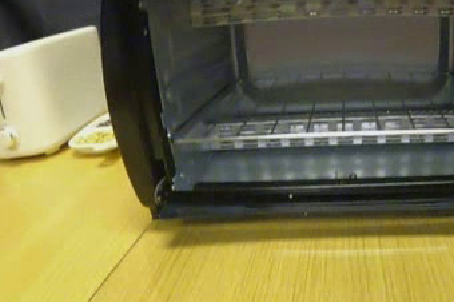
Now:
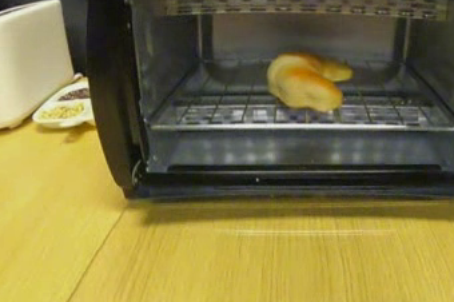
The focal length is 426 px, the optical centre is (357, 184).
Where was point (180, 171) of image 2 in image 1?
[208, 189]
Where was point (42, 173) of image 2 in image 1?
[73, 196]
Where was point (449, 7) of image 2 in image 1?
out of view
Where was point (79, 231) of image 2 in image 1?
[101, 254]
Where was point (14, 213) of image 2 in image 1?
[39, 234]
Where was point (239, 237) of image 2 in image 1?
[271, 258]
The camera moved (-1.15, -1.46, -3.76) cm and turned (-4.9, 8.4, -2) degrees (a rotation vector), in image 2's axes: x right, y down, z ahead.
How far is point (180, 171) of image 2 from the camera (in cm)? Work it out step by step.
Same point in image 1: (208, 189)
Lens distortion: too large to triangulate
Estimated depth ≈ 32.5 cm
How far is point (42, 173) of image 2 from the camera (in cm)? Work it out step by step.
Same point in image 1: (73, 196)
Lens distortion: too large to triangulate
Estimated depth ≈ 36.4 cm
